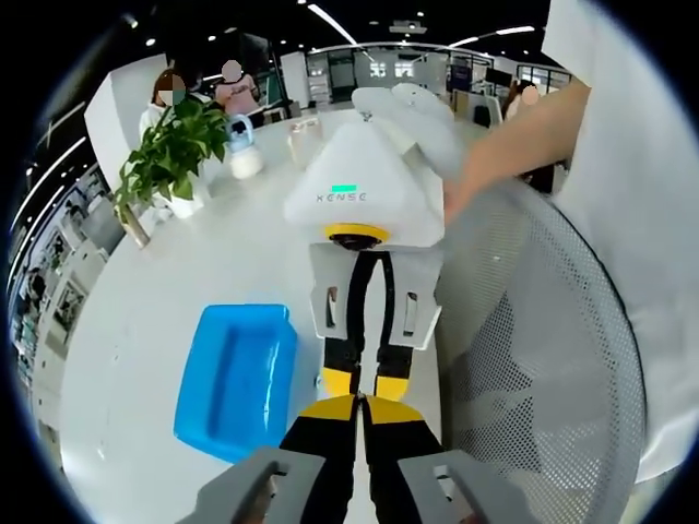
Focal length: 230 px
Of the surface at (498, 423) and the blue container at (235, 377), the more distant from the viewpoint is the blue container at (235, 377).
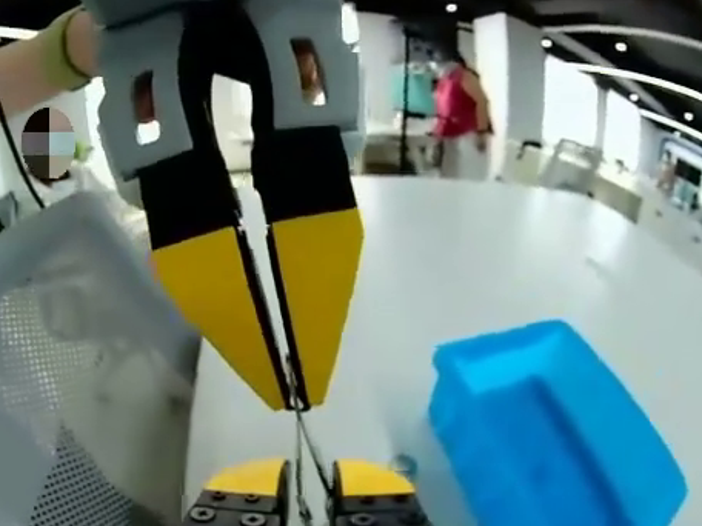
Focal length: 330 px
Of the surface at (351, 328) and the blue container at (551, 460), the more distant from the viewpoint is the surface at (351, 328).
